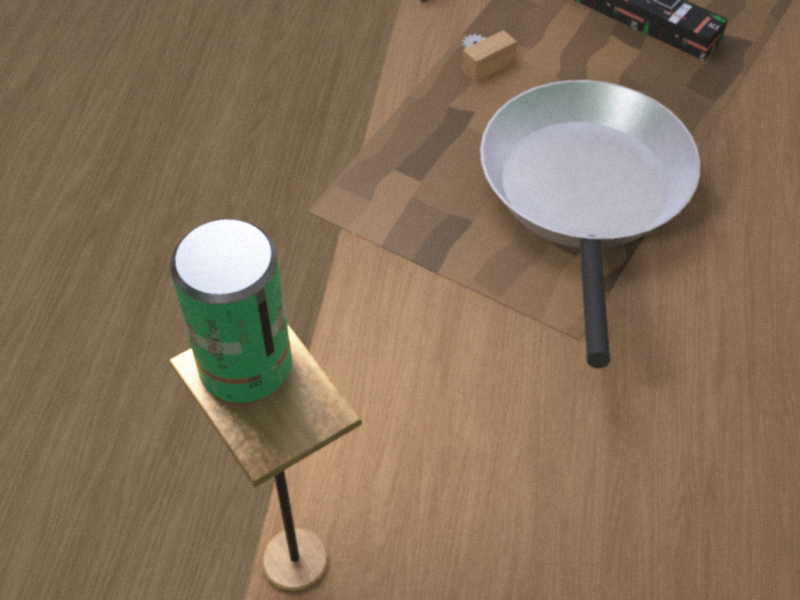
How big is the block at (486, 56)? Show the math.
Real span ≈ 7.3 cm
Edge pixels: (462, 69), (516, 42)
Span in pixels = √((516 - 462)² + (69 - 42)²) = 60 px
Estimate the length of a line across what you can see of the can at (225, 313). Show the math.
Real span ≈ 6.4 cm
Edge pixels: (184, 323), (283, 299)
Span in pixels = √((283 - 184)² + (323 - 299)²) = 102 px
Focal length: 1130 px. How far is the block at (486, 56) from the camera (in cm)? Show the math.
Distance from the camera = focal length × real span / span in pixels = 1130 × 7.3 / 60 = 137.5 cm
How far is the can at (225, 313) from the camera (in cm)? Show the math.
Distance from the camera = focal length × real span / span in pixels = 1130 × 6.4 / 102 = 70.9 cm
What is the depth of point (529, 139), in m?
1.32
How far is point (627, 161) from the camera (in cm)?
129.5
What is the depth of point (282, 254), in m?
2.40
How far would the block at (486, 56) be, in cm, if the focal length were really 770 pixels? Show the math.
Distance from the camera = focal length × real span / span in pixels = 770 × 7.3 / 60 = 93.7 cm
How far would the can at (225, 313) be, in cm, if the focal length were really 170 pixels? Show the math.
Distance from the camera = focal length × real span / span in pixels = 170 × 6.4 / 102 = 10.7 cm
